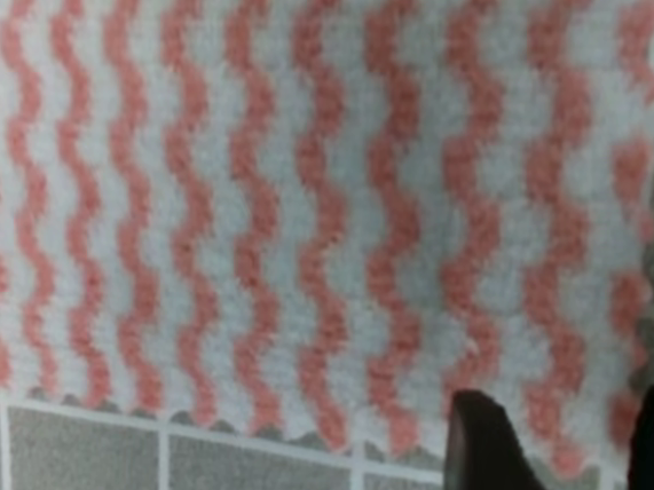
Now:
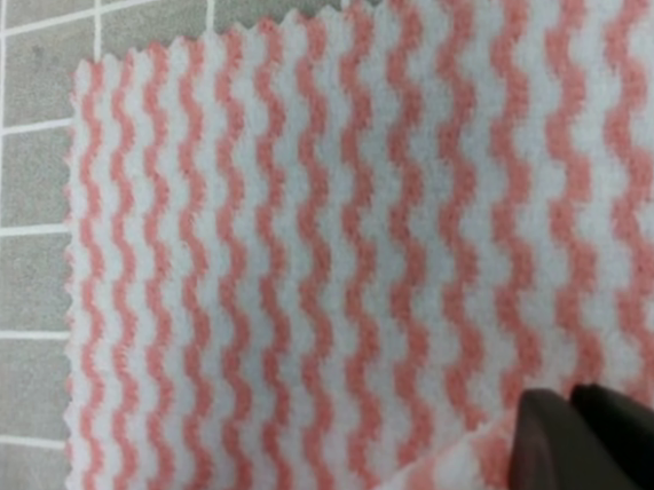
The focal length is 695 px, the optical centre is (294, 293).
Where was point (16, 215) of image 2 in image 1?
out of view
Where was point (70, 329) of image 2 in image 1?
out of view
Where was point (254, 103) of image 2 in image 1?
out of view
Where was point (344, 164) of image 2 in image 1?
out of view
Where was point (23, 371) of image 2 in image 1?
out of view
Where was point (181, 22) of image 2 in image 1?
out of view
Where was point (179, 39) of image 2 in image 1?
out of view
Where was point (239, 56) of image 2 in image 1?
out of view
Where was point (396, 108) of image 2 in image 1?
out of view
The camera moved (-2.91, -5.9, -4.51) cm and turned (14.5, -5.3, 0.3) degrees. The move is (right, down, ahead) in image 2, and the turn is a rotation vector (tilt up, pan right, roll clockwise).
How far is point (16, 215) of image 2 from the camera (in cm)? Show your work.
Match in image 1: out of view, so can't triangulate
Estimated depth ≈ 26.8 cm
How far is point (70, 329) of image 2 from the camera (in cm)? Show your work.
Match in image 1: out of view, so can't triangulate
Estimated depth ≈ 25.3 cm
